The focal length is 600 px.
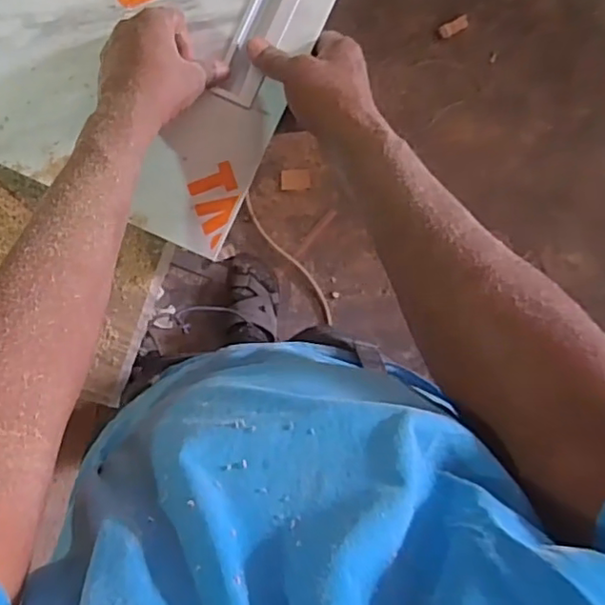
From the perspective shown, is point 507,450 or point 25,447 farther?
point 507,450

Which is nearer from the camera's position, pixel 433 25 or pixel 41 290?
pixel 41 290

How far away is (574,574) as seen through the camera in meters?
0.248

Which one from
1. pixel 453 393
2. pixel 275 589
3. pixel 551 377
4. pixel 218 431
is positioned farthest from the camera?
pixel 453 393

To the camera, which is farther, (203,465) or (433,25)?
(433,25)

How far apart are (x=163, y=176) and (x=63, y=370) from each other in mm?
253

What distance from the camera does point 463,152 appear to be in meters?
1.462

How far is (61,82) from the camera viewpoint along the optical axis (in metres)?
0.487

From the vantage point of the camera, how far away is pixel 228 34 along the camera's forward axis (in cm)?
51.1

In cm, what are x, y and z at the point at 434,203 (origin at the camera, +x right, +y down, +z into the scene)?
(7.9, -6.8, 42.6)

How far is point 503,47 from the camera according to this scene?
1442 millimetres

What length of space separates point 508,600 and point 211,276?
1.190 m

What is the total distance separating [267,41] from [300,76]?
0.234ft

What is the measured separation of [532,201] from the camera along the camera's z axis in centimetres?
152.6

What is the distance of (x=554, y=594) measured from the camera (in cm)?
24.0

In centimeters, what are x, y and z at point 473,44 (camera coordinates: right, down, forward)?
(35.7, -58.5, 143.1)

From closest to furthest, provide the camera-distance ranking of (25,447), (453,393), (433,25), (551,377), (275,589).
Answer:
1. (275,589)
2. (25,447)
3. (551,377)
4. (453,393)
5. (433,25)

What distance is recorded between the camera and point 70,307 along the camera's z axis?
31.4 centimetres

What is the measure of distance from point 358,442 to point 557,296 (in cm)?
14.8

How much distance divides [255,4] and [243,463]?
39.7 centimetres

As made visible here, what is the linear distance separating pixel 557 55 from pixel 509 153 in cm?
23.2

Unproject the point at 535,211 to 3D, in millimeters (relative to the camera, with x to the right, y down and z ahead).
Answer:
(494, -220, 1531)

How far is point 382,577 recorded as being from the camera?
26.3 centimetres
